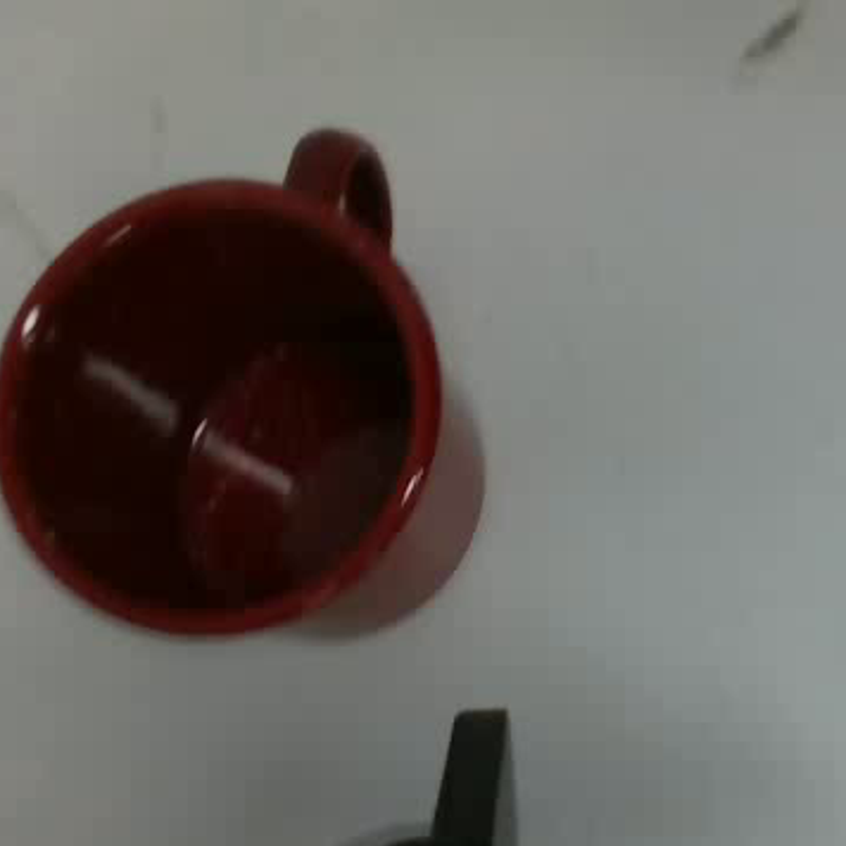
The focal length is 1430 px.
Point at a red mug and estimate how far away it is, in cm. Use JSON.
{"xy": [215, 409], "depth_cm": 38.7}
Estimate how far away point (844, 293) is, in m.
0.386
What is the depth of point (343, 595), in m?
0.296
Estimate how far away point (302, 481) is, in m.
0.386
